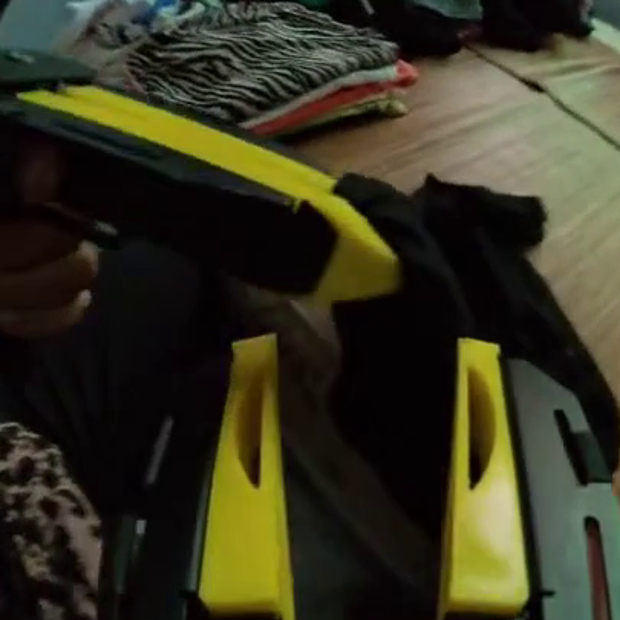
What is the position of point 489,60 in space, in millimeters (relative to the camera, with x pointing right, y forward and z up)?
(481, 1050, 727)

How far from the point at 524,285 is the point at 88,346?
24.38 inches

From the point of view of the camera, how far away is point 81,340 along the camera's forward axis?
19.50 inches

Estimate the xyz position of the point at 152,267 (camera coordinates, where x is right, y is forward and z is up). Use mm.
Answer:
(-232, 615, 66)

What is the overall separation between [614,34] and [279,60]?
1.647 meters

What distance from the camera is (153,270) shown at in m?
0.613

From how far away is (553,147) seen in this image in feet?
2.756

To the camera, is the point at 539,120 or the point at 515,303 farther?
the point at 539,120

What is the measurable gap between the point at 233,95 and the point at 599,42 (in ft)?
5.025

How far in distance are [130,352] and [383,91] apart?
0.685 m

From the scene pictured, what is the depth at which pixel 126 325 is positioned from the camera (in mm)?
539

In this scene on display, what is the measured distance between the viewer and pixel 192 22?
2.621ft

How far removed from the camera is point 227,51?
2.449ft

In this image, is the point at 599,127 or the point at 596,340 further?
the point at 599,127

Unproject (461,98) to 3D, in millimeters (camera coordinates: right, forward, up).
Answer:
(346, 928, 517)

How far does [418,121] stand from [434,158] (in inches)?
5.08

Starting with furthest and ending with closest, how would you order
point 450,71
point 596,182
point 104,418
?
point 450,71 → point 596,182 → point 104,418

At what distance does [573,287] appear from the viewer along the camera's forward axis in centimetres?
63.2

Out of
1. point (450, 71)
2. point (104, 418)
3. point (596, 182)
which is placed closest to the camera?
point (104, 418)

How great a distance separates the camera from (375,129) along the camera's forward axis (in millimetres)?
844

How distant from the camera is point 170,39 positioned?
77.5 centimetres

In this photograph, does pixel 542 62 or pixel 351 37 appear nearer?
pixel 351 37

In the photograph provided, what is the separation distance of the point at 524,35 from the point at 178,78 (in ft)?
3.500
